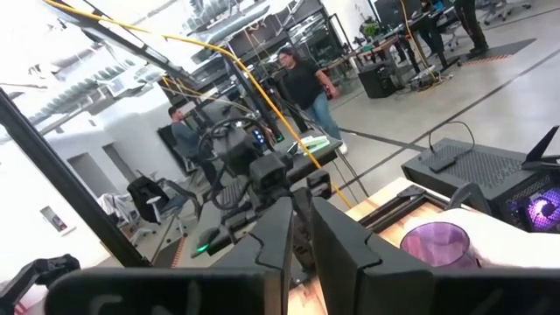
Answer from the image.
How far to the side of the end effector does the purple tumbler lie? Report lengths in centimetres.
23.5 cm to the right
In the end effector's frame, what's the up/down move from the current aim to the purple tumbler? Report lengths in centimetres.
21.7 cm down
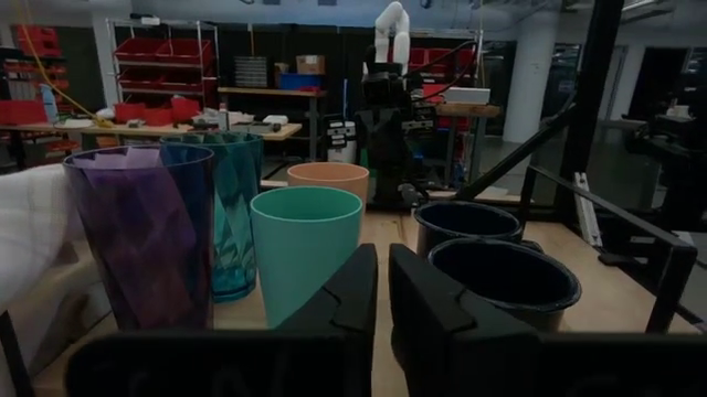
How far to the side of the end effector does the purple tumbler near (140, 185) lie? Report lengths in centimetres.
14.0 cm to the left
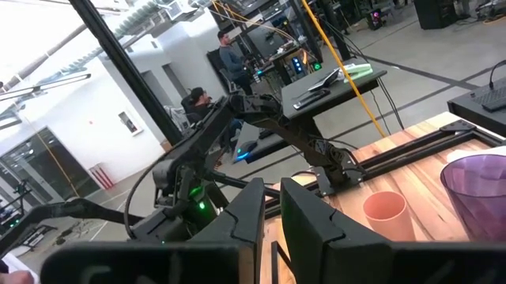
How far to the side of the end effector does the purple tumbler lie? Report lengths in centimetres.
32.8 cm to the right
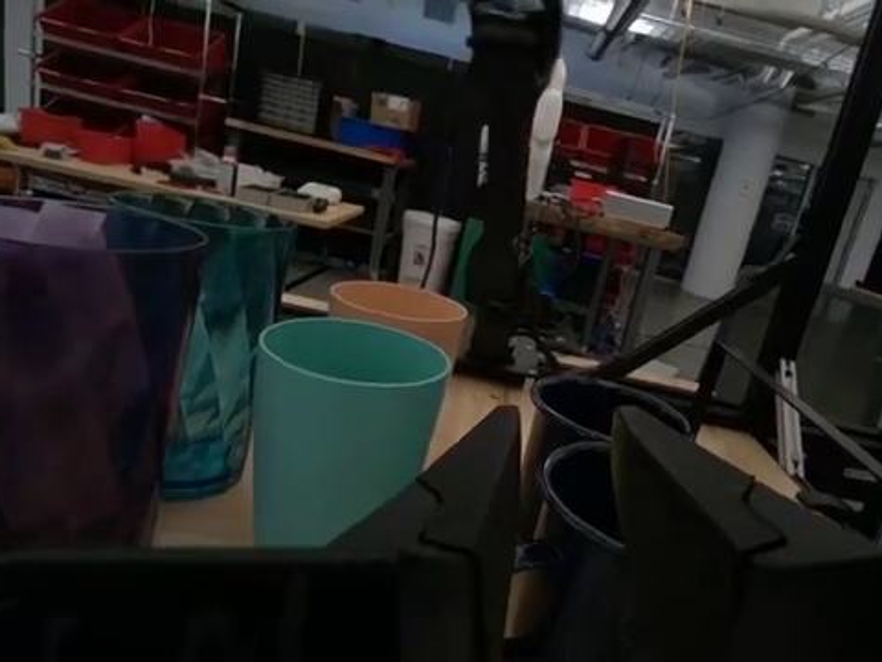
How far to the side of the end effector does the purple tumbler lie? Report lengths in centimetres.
16.5 cm to the left
